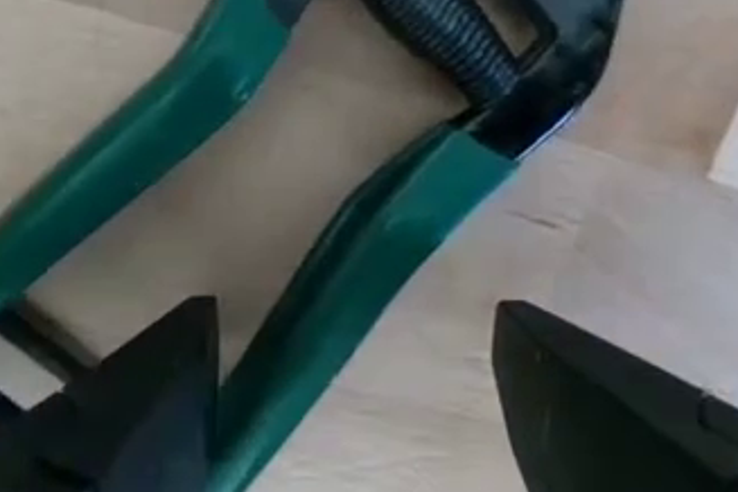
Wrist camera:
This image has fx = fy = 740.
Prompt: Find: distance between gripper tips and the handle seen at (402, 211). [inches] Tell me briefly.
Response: From the fingertips, the distance to the handle seen at (402, 211) comes to 0.8 inches.

